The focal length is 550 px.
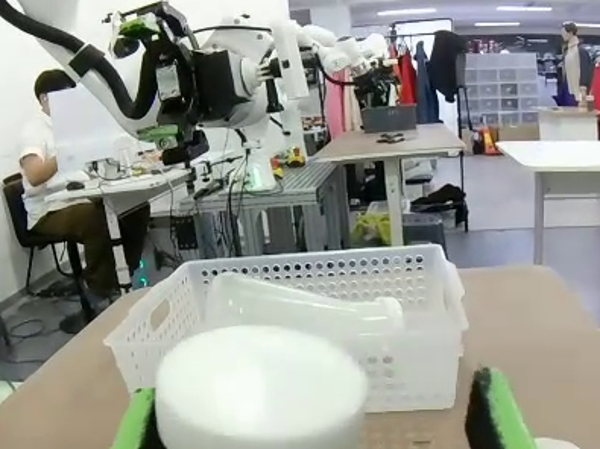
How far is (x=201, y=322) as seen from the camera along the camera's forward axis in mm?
605

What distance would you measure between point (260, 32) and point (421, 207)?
3.519 m

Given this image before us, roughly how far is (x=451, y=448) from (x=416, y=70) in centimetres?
383.8

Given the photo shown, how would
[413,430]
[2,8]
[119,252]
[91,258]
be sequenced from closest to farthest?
[413,430] < [2,8] < [119,252] < [91,258]

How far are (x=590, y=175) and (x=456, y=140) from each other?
1.002 meters

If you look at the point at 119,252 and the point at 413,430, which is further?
the point at 119,252

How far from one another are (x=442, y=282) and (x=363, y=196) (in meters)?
3.825

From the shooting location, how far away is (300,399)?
11.4 centimetres

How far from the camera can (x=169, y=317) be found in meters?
0.533

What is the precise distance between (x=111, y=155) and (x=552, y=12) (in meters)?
5.294

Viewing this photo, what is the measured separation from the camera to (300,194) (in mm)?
2167

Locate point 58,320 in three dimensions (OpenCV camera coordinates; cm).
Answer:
(-142.2, 54.6, 298.6)

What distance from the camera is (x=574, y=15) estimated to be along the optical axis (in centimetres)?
541.9

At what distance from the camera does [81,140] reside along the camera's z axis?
7.280 feet

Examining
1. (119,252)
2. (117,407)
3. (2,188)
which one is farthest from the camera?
(2,188)

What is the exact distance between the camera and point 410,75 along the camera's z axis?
3.706m

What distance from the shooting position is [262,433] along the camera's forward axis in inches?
4.12

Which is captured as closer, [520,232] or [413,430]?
[413,430]

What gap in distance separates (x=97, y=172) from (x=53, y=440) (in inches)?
81.22

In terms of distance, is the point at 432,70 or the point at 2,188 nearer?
the point at 2,188

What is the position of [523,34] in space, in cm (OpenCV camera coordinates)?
(251.1, -220.7, 566.5)

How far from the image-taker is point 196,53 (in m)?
0.521

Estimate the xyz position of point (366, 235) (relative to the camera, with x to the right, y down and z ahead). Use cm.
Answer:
(46.2, 7.7, 378.9)
